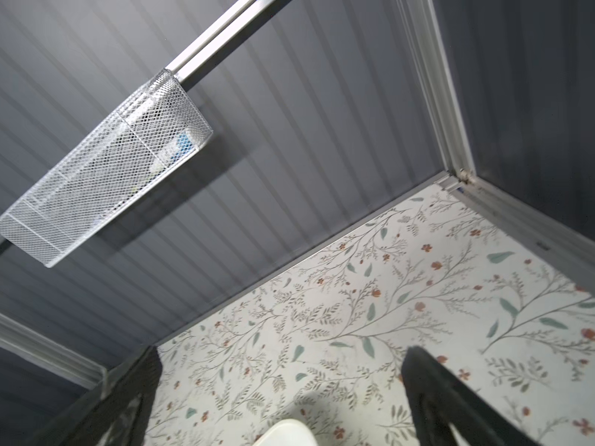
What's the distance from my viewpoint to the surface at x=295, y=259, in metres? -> It's about 0.659 metres away.
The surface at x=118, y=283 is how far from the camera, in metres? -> Estimated at 0.646 metres.
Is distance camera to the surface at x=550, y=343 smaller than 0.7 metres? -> yep
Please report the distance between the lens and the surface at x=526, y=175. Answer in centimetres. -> It's roughly 42.2 centimetres from the lens.
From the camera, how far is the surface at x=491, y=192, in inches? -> Its depth is about 20.4 inches.
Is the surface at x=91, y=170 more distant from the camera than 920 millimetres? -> nope
